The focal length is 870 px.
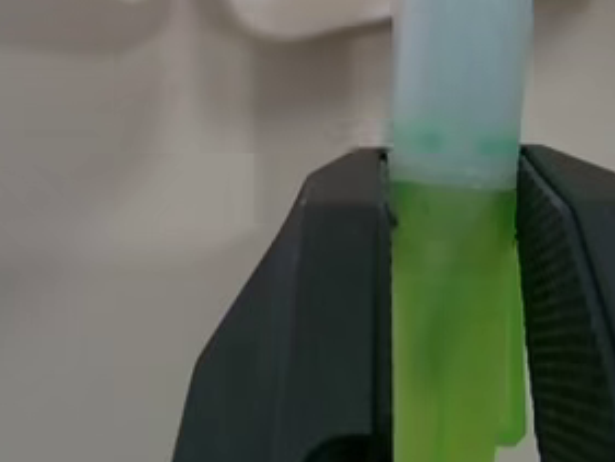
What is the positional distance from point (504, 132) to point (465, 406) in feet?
0.10

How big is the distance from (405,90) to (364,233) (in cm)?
2.5

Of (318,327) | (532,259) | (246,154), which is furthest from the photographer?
(246,154)

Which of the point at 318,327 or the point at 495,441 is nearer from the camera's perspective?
the point at 318,327

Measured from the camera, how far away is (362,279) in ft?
0.23

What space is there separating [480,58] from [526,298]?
0.086ft

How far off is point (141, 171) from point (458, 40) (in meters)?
0.10

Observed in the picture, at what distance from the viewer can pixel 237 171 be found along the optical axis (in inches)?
6.83

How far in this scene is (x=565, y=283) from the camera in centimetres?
7.3

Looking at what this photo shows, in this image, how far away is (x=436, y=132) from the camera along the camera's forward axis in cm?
9.2

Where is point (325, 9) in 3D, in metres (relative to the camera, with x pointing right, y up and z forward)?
(0.004, 0.047, 0.179)

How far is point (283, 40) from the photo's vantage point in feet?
0.60

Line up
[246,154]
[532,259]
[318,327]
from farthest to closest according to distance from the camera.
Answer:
[246,154] > [532,259] > [318,327]

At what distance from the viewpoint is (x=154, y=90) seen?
184mm

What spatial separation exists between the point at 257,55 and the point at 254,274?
0.12 m

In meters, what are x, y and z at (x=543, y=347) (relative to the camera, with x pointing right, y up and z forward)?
(0.022, -0.011, 0.082)

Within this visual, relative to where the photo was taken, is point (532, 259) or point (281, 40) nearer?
point (532, 259)

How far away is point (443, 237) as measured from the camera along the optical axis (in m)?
0.09

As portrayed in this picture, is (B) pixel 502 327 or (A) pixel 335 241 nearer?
(A) pixel 335 241

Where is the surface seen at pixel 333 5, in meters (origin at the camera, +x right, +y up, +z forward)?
(0.005, 0.047, 0.179)

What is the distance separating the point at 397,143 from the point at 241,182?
0.271 feet

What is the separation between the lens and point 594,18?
163 mm

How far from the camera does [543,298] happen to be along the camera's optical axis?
82 mm
